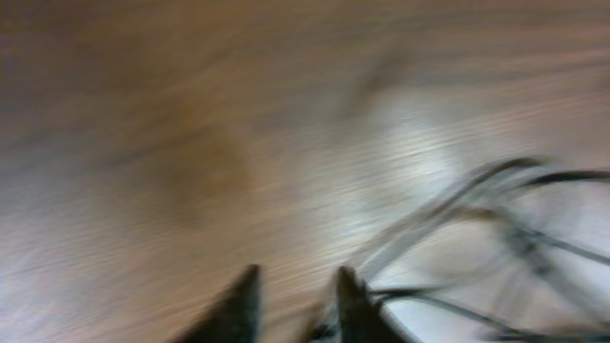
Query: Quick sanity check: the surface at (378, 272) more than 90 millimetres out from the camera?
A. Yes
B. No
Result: A. Yes
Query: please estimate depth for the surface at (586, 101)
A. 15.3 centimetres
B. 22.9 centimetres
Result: A. 15.3 centimetres
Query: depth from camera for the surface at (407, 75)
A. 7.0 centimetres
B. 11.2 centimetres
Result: B. 11.2 centimetres
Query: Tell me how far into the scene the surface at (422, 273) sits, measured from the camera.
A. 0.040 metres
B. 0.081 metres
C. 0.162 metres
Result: C. 0.162 metres
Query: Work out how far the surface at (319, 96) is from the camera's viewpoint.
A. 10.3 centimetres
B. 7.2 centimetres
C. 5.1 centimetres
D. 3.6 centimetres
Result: A. 10.3 centimetres
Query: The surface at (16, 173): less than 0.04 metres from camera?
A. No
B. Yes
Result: A. No
